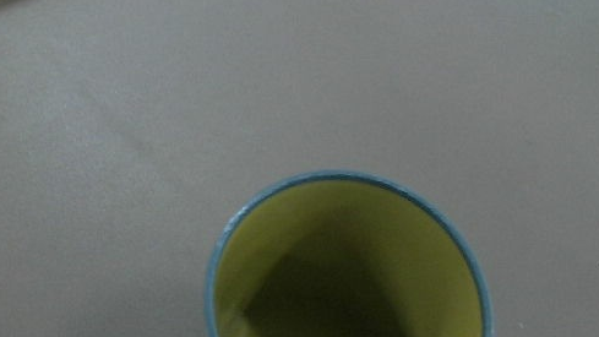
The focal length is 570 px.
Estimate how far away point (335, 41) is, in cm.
35.7
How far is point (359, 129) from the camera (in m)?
0.320
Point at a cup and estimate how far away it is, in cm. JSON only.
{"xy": [348, 311], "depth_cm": 25.0}
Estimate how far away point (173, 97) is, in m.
0.312
